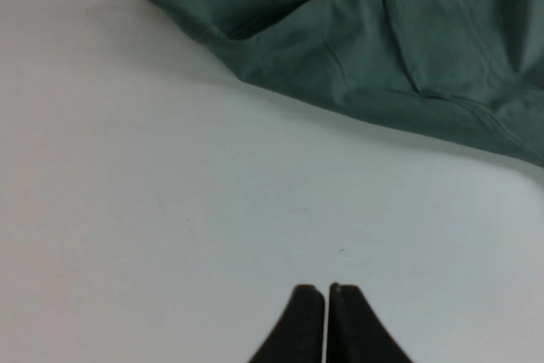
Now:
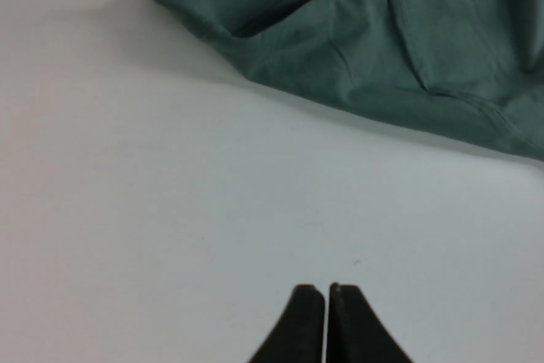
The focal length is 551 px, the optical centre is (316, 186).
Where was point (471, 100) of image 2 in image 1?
[464, 103]
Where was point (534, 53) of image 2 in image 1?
[526, 58]
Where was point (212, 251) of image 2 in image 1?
[203, 250]
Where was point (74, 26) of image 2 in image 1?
[69, 24]
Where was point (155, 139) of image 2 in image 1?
[148, 139]
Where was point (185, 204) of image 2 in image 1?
[176, 203]
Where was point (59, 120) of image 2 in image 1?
[52, 118]
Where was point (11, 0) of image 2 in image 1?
out of view
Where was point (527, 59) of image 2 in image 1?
[520, 64]
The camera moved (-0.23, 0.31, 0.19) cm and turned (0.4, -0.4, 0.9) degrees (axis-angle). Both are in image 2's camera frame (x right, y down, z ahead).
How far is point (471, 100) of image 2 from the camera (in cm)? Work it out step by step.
Same point in image 1: (464, 103)
Lens distortion: small
Corrected for the turn = (464, 103) rotated by (-0.4, 0.4, -0.9) degrees = (467, 104)
Shift in x = 467 − 471 = -4 px, too small to triangulate
Estimated depth ≈ 34.8 cm
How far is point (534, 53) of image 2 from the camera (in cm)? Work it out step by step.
Same point in image 1: (526, 58)
Lens distortion: small
Corrected for the turn = (526, 58) rotated by (-0.4, 0.4, -0.9) degrees = (528, 58)
Shift in x = 528 − 534 = -6 px, too small to triangulate
Estimated depth ≈ 38.5 cm
